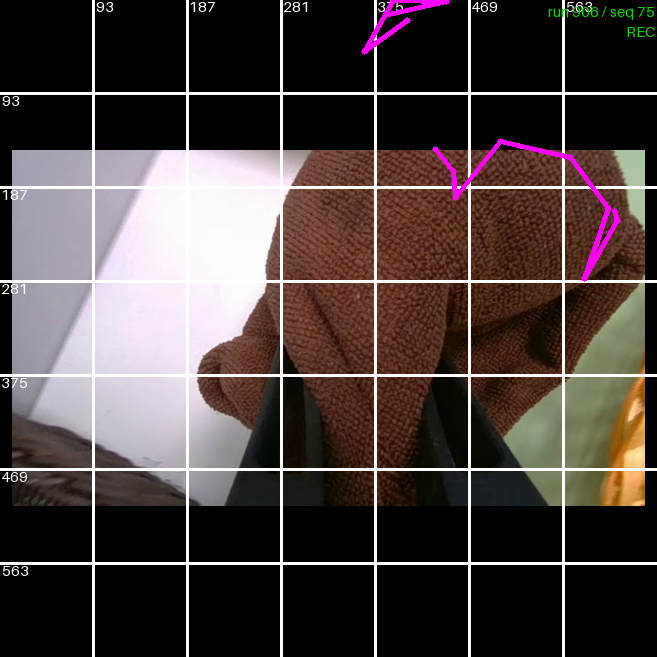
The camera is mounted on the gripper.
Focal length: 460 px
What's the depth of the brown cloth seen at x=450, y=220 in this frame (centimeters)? 8.9 cm.
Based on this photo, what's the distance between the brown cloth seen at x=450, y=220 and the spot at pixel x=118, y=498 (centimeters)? 13.7 cm.
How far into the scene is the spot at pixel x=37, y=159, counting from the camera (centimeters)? 24.4 cm.
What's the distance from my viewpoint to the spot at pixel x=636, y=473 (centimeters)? 17.8 cm.
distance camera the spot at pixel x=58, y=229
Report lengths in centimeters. 26.9 cm.
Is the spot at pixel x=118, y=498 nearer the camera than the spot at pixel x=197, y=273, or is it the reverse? The spot at pixel x=118, y=498.
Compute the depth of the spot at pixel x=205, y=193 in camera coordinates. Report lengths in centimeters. 29.6 cm.
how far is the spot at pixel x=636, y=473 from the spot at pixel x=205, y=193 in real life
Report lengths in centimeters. 27.4 cm.
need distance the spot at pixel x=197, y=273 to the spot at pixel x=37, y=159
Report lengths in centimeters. 10.1 cm.
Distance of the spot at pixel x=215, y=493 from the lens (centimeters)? 24.8 cm.
